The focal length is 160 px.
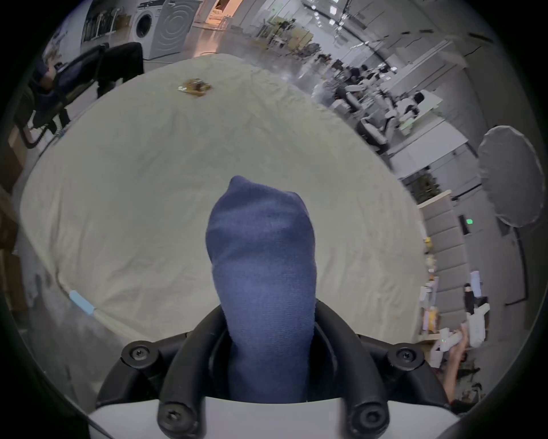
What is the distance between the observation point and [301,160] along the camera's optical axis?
41.0 centimetres

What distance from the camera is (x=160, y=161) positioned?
0.748 feet

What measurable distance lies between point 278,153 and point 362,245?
1.107 ft

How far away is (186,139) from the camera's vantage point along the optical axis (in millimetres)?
269

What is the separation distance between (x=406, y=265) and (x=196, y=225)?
810 mm

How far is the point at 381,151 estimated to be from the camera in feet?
7.702

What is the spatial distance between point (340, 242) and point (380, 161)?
0.852 m

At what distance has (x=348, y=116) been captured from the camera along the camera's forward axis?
105.43 inches

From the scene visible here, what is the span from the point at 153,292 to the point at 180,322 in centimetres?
5.3

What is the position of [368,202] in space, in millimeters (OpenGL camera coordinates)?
(345, 66, -526)

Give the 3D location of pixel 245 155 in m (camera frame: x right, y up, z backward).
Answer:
(-0.060, 0.137, -0.324)

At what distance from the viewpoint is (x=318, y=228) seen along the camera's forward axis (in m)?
0.345

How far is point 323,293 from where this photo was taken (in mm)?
288

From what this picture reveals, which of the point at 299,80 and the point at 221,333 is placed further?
the point at 299,80

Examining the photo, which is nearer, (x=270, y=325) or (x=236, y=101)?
(x=270, y=325)

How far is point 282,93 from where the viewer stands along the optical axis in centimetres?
55.9

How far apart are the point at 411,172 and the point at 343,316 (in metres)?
3.159

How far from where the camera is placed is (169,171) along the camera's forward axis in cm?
23.1

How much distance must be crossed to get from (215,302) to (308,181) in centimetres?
32.9

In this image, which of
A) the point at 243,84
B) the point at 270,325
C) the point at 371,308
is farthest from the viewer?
the point at 243,84

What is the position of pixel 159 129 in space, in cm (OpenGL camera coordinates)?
(-23.5, 18.8, -24.6)

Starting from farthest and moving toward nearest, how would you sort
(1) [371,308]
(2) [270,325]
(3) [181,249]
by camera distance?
1. (1) [371,308]
2. (3) [181,249]
3. (2) [270,325]

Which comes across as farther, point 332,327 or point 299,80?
point 299,80
